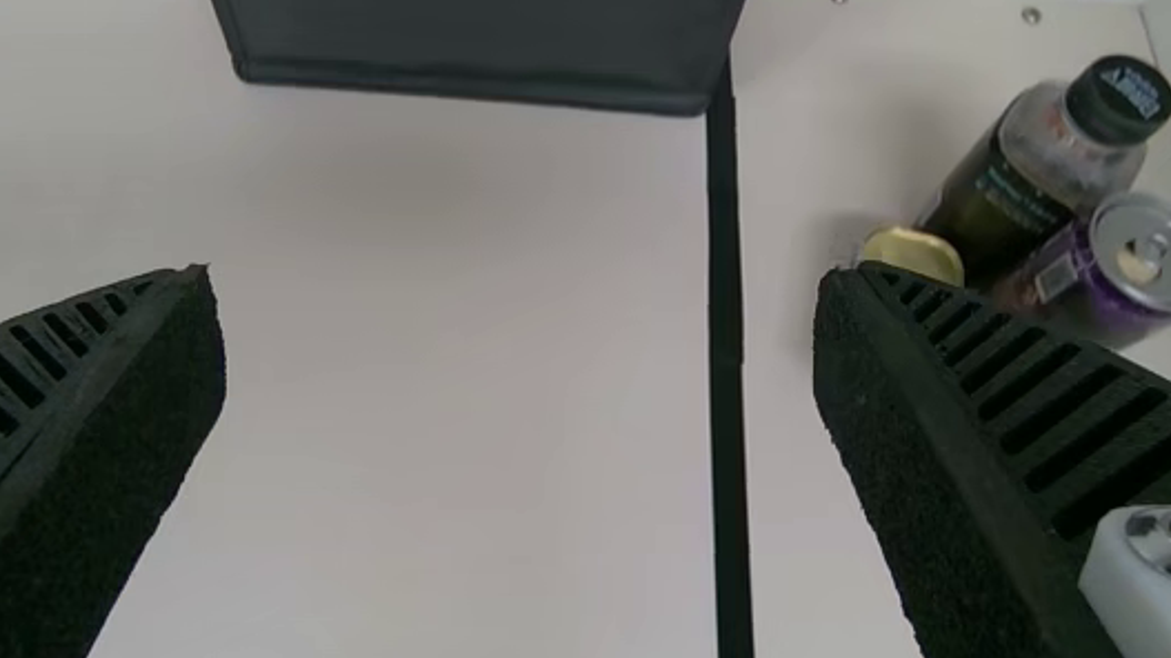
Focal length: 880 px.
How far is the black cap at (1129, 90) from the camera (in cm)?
39.7
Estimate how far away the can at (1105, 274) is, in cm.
35.1
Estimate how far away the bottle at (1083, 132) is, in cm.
42.1
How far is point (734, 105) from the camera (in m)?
0.56
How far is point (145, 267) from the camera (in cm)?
47.6
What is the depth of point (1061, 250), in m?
0.38
